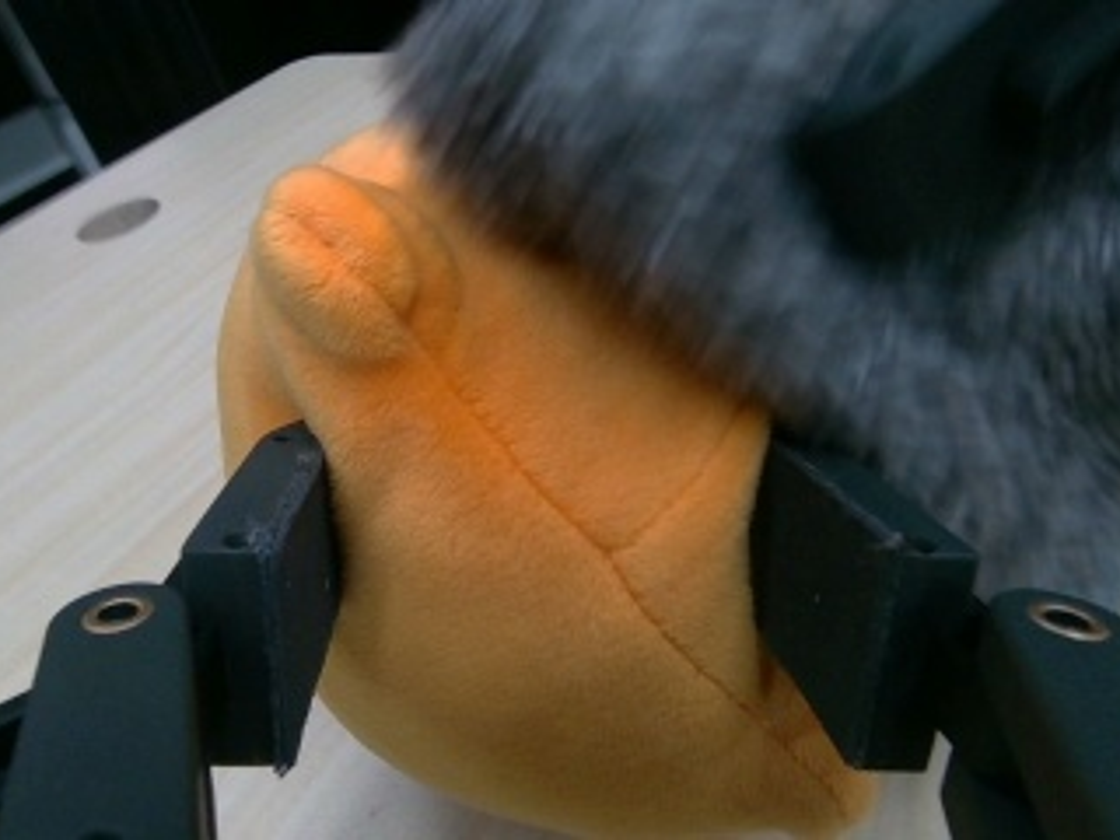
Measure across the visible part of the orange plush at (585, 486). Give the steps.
Real size ≈ 5.0 cm
Endpoints: (346, 555), (763, 436)
Size in pixels = sqrt((763 - 346)^2 + (555 - 436)^2) = 434 px
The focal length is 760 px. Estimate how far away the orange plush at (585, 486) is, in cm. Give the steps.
Distance from the camera = focal length * real size / size in pixels = 760 * 5.0 / 434 = 8.8 cm
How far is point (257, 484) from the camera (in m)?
0.079
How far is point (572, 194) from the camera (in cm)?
8.6
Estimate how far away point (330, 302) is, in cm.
7.8
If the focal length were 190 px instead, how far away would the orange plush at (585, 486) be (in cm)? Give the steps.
Distance from the camera = focal length * real size / size in pixels = 190 * 5.0 / 434 = 2.2 cm
